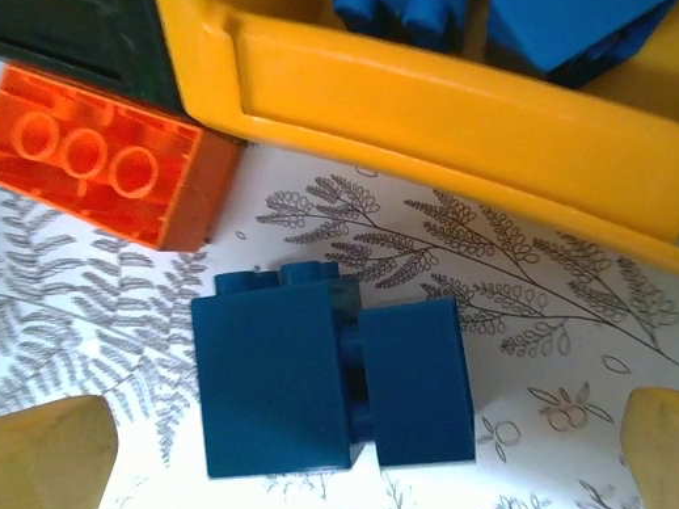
Question: Answer right or left: which side of the yellow bin at pixel 464,143 is the gripper on in the image?
Answer: left

Question: What should the robot do to move the yellow bin at pixel 464,143 to where the blue brick at pixel 327,379 is? Give the distances along the camera's left/right, up/down and forward/back. Measure in cm. Count right and up and forward as positive.
Answer: (-2.6, -4.7, 0.8)

